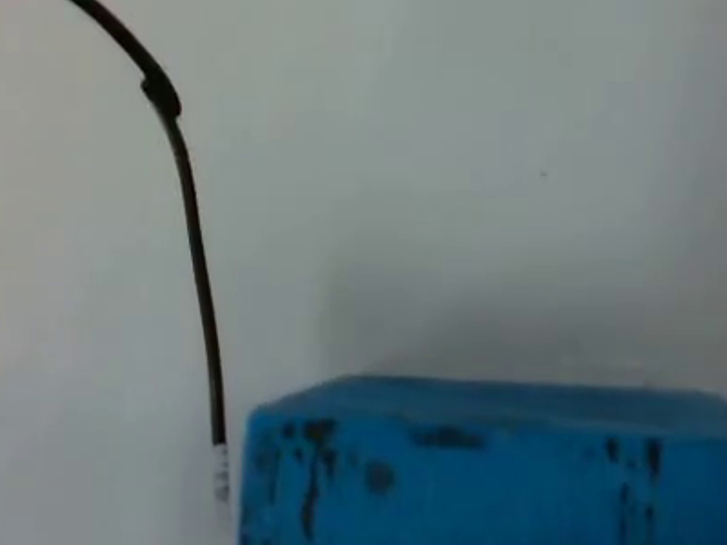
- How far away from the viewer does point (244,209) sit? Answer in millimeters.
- About 164 mm
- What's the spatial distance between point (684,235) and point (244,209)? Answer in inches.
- About 2.5 in
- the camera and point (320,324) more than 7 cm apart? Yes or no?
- Yes
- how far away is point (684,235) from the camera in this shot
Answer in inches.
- About 6.0 in
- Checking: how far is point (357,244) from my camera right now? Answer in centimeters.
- About 16.1 cm
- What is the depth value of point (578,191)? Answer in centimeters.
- About 15.6 cm
